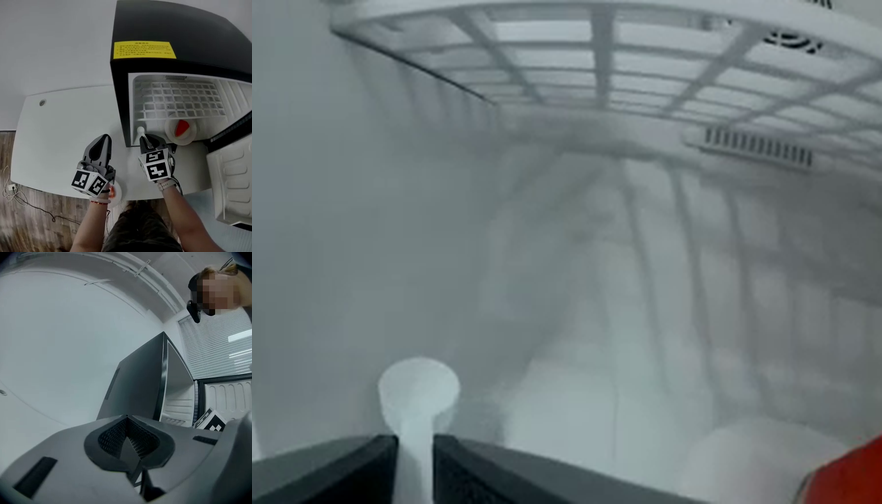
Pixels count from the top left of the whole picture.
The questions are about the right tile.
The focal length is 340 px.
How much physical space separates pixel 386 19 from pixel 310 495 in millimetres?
119

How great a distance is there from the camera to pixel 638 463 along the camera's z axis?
0.169 metres

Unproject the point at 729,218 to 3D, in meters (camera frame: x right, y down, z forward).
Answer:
(0.109, -0.022, 0.243)

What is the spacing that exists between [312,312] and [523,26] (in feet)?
0.356

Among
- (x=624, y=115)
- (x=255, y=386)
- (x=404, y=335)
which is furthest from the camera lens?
(x=624, y=115)

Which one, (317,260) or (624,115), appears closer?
(317,260)

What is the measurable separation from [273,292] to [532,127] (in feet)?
0.661

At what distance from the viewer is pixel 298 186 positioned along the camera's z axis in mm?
72

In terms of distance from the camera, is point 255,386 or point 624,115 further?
point 624,115

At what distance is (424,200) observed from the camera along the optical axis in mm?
142

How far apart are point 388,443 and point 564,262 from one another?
0.184 m

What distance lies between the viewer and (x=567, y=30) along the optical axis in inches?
4.43

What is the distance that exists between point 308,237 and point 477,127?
135mm

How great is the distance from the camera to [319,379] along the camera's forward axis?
0.087m

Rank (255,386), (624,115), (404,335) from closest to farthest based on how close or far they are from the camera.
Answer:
(255,386) → (404,335) → (624,115)

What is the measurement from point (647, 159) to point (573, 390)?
154 mm

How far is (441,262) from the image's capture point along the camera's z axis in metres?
0.168

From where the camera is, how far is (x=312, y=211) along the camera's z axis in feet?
0.256

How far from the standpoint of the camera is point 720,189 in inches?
9.47

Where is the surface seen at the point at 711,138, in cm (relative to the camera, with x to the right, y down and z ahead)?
(9.6, -7.2, 23.4)

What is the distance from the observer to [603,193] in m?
0.245

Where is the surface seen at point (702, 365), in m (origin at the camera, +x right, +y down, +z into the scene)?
(0.102, 0.080, 0.261)

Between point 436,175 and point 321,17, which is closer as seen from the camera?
point 321,17
